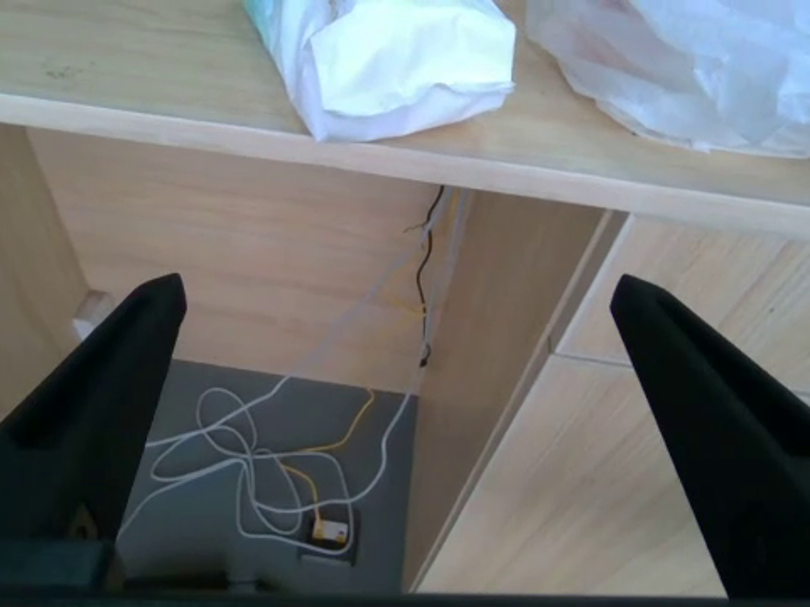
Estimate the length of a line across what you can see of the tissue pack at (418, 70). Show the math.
Physical size ~ 12.4 cm
Opposite edges: (280, 70), (512, 70)
Size in pixels = 512 - 280 = 232 px
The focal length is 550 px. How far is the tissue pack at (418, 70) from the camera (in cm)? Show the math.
Distance from the camera = focal length * physical size / size in pixels = 550 * 12.4 / 232 = 29.4 cm
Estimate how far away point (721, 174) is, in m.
0.301
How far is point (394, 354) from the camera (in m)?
1.119
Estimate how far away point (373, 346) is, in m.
1.111
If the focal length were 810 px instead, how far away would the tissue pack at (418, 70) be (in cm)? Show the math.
Distance from the camera = focal length * physical size / size in pixels = 810 * 12.4 / 232 = 43.3 cm
